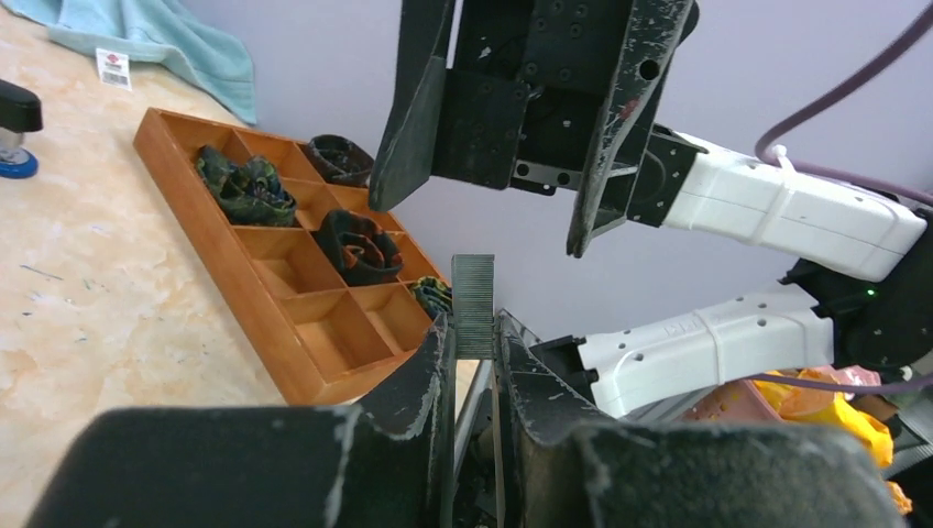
How far to go forward till I'm level with the wooden compartment tray at (335, 334), in centimeters? Just the number.
16.9
so is the wooden compartment tray at (335, 334) left of the tool tip or what
Return a boolean.
True
